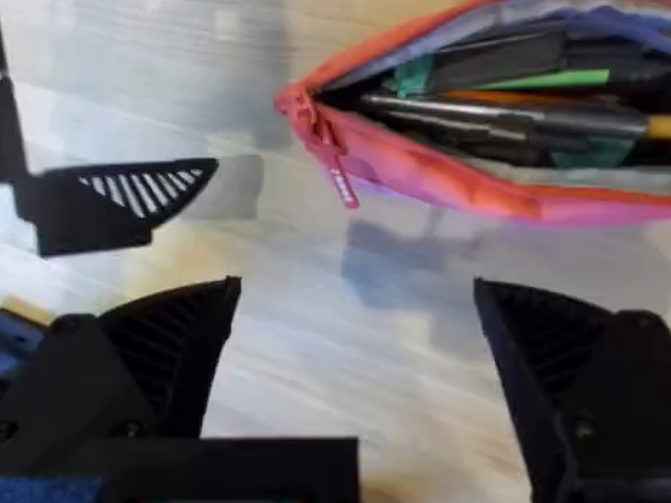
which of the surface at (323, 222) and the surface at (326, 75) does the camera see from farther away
the surface at (323, 222)
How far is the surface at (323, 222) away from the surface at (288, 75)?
roughly 9.9 centimetres
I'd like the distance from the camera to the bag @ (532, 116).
roughly 25.1 centimetres
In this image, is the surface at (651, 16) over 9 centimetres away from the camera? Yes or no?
yes
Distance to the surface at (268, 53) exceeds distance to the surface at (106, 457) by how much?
roughly 24.0 centimetres
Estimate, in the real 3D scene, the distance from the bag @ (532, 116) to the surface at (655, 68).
roughly 6.0 centimetres
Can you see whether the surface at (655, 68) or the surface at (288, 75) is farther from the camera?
the surface at (288, 75)
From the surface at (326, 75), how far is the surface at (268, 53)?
roughly 12.5 centimetres
